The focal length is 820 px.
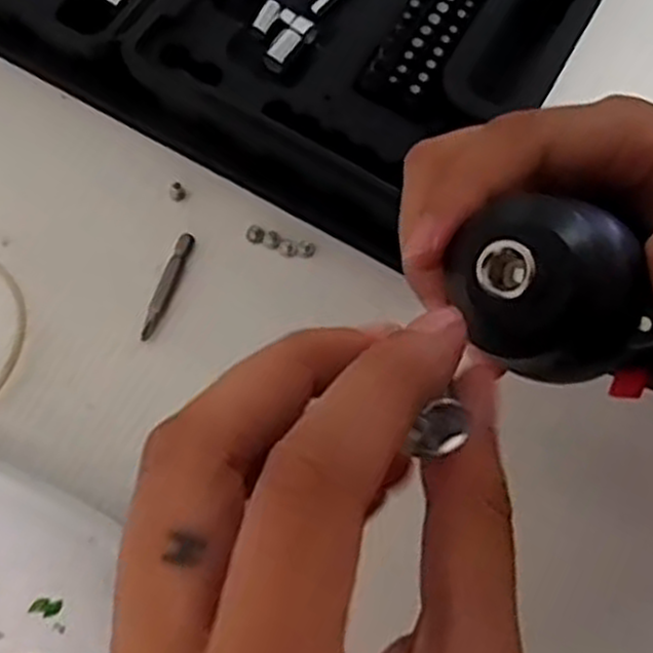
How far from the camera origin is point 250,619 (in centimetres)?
11.8

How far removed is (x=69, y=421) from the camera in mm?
326

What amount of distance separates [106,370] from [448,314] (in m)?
0.22

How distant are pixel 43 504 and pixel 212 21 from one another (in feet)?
0.69

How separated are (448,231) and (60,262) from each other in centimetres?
22.0

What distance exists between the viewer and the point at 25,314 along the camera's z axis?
13.09 inches

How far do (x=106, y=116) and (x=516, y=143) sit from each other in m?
0.24

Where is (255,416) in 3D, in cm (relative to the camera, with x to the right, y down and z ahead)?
(-1.2, 1.5, 14.4)

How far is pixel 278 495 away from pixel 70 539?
174 millimetres

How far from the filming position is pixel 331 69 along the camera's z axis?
0.35m

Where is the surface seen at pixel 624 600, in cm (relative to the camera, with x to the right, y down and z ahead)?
(11.6, 10.4, 32.9)

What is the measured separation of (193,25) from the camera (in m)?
0.35

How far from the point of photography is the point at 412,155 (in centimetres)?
21.4

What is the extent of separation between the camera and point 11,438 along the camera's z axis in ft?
1.06

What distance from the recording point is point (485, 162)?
18.4cm

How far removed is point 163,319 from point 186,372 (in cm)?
2.4

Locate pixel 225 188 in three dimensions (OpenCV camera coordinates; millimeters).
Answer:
(-44, -62, 360)

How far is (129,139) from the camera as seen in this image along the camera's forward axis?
1.204 feet
